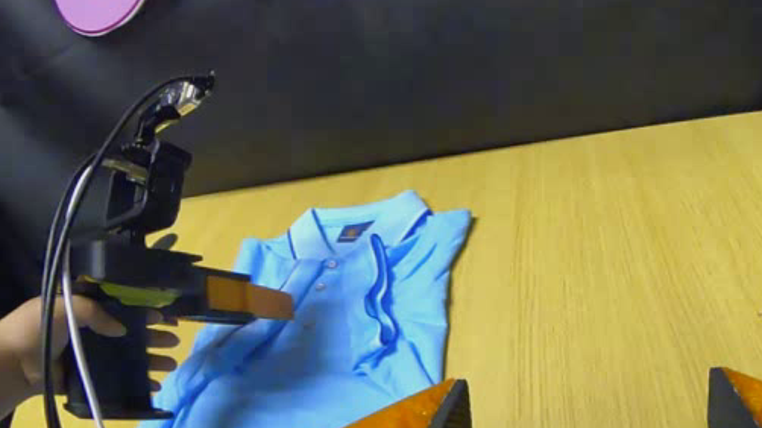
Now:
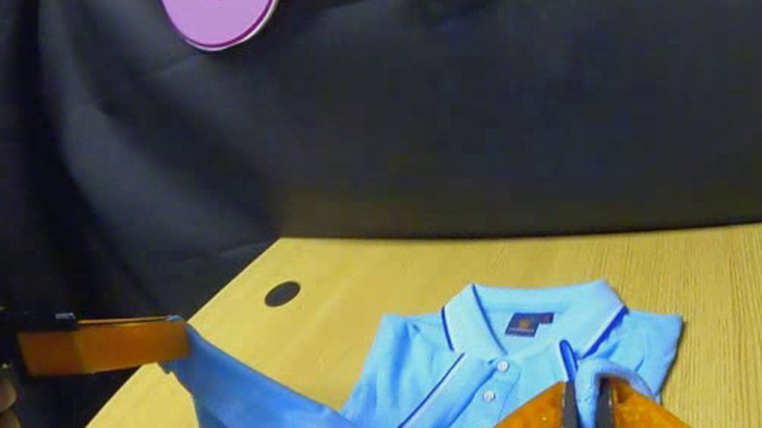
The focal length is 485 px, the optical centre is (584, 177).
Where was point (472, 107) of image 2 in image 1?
[303, 62]
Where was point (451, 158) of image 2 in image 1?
[290, 107]
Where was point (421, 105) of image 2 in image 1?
[264, 65]
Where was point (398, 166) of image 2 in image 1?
[250, 119]
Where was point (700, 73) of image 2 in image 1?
[476, 19]
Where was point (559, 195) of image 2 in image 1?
[377, 130]
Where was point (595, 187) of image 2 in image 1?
[405, 120]
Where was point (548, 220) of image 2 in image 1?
[372, 153]
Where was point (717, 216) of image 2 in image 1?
[508, 138]
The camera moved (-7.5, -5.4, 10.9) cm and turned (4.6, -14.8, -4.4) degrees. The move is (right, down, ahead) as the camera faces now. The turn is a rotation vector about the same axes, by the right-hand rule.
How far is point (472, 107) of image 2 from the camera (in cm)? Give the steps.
Match in image 1: (303, 62)
Lens distortion: too large to triangulate
Depth by eye ≈ 46.0 cm
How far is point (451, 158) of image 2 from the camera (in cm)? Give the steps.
Match in image 1: (290, 107)
Lens distortion: too large to triangulate
Depth by eye ≈ 49.8 cm
